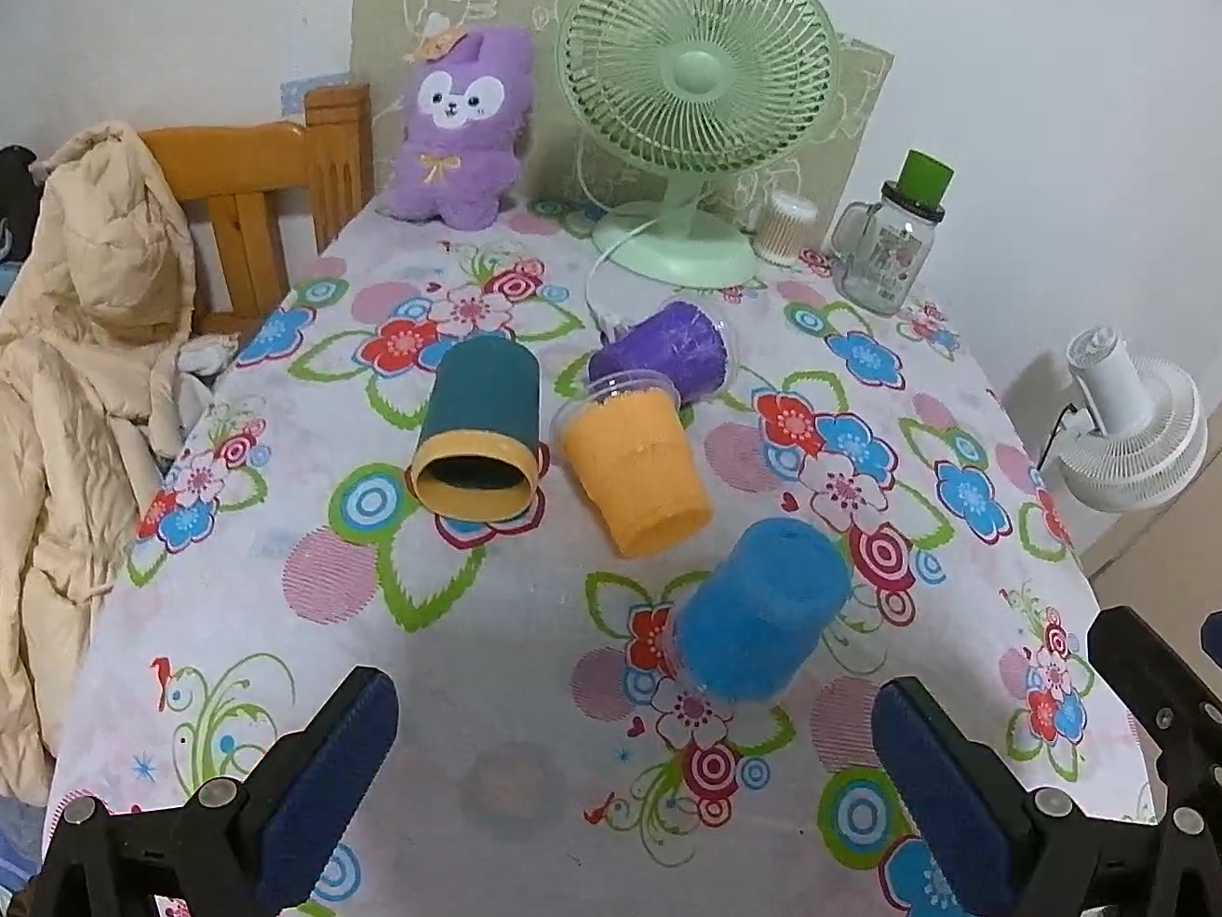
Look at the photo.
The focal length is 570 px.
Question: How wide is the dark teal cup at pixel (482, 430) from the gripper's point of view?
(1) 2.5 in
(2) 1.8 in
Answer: 1

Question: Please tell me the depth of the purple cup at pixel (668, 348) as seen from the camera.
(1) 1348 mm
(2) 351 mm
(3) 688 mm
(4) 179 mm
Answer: 2

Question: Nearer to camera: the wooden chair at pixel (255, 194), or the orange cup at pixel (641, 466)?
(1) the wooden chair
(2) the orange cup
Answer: 2

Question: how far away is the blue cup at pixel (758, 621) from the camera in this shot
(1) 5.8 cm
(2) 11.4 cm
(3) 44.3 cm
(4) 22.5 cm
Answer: 4

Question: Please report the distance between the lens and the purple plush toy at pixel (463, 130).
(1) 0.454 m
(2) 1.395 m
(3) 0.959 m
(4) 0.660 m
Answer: 1

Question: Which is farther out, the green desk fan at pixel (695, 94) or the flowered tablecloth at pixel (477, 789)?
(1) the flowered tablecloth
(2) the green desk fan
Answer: 2

